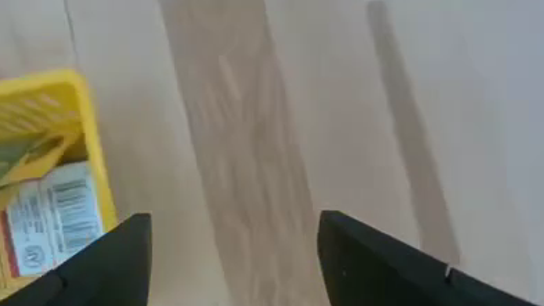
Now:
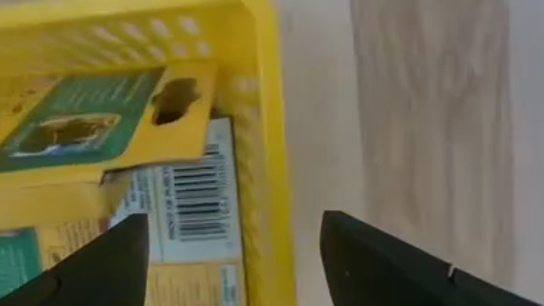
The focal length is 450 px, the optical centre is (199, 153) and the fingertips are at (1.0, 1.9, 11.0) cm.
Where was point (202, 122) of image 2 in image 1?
[55, 157]
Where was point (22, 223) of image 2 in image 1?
out of view
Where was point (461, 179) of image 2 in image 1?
[272, 187]
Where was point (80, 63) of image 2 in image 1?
out of view
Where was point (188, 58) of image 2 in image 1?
[66, 123]
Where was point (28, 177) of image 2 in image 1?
out of view
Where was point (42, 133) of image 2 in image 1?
out of view
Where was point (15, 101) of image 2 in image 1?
out of view
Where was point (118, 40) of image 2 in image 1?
[7, 115]
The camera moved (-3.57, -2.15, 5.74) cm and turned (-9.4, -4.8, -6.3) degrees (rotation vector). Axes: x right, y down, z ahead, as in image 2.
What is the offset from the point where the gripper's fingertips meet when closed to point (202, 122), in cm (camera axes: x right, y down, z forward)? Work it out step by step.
Match in image 1: (55, 157)
Lens distortion: small
Corrected for the turn = (55, 157) rotated by (9.4, 4.8, 6.3) degrees = (98, 70)
Disparity in x = 98 − 202 = -104 px
Pixels from centre = 98 − 199 = -101 px
Depth = (focal length × move right − pixels from centre × move ahead) / disparity = (450 × (-3.57) − (-101) × 5.74) / (-104) = (-1606.5 − (-579.74)) / (-104) = -1026.76 / (-104) = 9.9 cm
Right of the camera = (x − centre x) × depth / focal length = (202 − 199) × 9.9 / 450 = 0.1 cm
Down from the camera = (y − centre y) × depth / focal length = (122 − 153) × 9.9 / 450 = -0.7 cm
Offset = (right, down, depth) − fingertips = (0.1, -0.7, 9.9) − (1.0, 1.9, 11.0) = (-0.9, -2.6, -1.1) cm
Between the fingers? no
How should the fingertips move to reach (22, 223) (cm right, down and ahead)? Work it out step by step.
Match in image 1: out of view, so can't triangulate
Depth by eye ≈ 9.1 cm
Right of the camera = (x − centre x) × depth / focal length = (22 − 199) × 9.1 / 450 = -3.6 cm
Down from the camera = (y − centre y) × depth / focal length = (223 − 153) × 9.1 / 450 = 1.4 cm
Offset = (right, down, depth) − fingertips = (-3.6, 1.4, 9.1) − (1.0, 1.9, 11.0) = (-4.6, -0.5, -1.9) cm
Between the fingers? maybe
